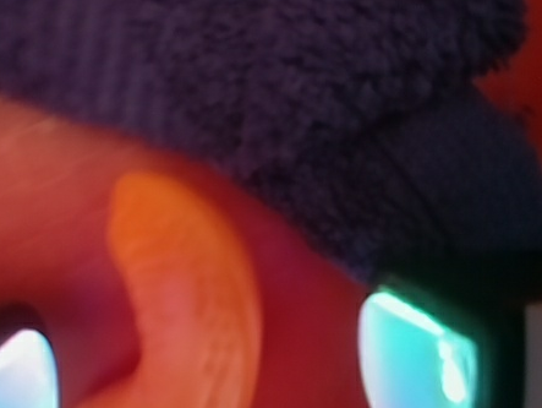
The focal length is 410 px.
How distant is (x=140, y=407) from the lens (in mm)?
67

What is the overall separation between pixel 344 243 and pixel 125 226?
0.034 m

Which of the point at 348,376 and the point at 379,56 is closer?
the point at 379,56

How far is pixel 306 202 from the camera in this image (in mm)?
62

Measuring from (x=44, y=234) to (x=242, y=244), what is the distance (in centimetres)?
3.5

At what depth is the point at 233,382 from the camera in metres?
0.067

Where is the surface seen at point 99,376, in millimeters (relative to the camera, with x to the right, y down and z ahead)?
(-31, 32, 72)

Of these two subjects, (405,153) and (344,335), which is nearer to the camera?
(405,153)

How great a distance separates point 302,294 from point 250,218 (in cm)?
1.8

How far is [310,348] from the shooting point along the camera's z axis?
3.12 inches

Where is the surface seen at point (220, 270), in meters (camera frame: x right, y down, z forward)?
(-0.008, 0.011, 0.065)

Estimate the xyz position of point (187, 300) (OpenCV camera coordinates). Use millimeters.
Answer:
(-13, 16, 65)

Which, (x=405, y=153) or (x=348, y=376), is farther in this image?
(x=348, y=376)

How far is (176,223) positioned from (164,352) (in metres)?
0.022

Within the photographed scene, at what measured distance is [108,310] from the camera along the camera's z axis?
0.070 metres

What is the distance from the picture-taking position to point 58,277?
0.222 ft

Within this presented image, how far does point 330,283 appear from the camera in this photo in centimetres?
7.8

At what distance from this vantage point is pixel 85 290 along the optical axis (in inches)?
2.71

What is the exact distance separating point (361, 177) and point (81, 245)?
0.048 m

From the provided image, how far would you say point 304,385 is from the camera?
0.263ft

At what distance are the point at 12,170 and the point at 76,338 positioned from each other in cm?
3.2
